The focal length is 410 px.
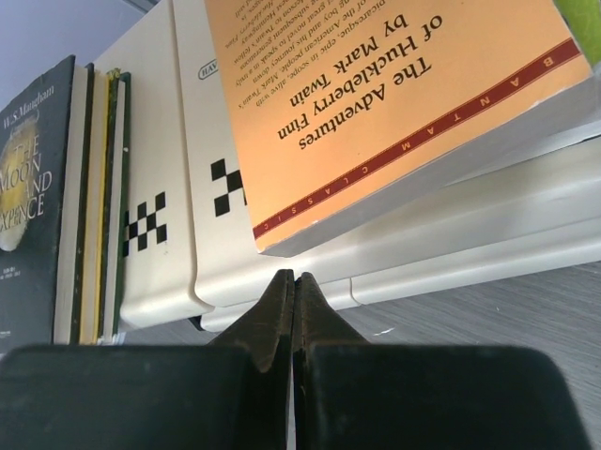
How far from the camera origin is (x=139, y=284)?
0.294m

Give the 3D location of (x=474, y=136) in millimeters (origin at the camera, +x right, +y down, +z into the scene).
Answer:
(44, -22, 102)

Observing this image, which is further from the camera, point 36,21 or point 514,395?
point 36,21

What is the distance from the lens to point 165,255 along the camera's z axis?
282 millimetres

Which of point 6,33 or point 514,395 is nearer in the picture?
point 514,395

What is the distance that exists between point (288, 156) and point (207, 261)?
13.6cm

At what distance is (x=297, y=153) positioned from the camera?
0.451ft

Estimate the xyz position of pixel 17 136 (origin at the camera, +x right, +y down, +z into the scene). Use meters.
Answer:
(-0.242, -0.076, 0.345)

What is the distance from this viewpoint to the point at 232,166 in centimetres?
25.4

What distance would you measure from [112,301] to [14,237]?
98 mm

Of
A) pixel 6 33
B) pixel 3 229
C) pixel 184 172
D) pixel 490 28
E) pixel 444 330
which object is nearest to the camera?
pixel 490 28

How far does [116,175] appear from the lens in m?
0.319

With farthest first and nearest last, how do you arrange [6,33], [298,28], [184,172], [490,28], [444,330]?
1. [6,33]
2. [444,330]
3. [184,172]
4. [298,28]
5. [490,28]

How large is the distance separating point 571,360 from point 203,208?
0.313 meters

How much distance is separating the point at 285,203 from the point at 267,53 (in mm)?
59

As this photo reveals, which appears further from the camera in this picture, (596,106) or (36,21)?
(36,21)

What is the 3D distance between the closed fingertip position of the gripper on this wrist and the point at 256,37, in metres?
0.094

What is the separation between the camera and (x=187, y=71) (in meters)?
0.295

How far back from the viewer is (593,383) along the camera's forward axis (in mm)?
313

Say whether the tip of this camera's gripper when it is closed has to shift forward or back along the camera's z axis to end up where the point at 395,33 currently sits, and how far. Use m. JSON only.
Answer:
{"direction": "back", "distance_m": 0.031}

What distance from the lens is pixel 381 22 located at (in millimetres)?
122

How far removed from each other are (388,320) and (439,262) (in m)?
0.088

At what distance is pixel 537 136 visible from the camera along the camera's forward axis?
0.110 meters

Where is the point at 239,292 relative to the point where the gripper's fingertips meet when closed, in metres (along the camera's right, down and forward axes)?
(-0.033, 0.021, 0.092)

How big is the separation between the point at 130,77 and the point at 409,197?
30.3 cm

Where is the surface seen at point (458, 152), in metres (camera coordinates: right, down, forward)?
(0.042, -0.019, 0.107)

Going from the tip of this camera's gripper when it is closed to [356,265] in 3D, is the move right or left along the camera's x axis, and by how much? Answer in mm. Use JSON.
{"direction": "right", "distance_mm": 31}
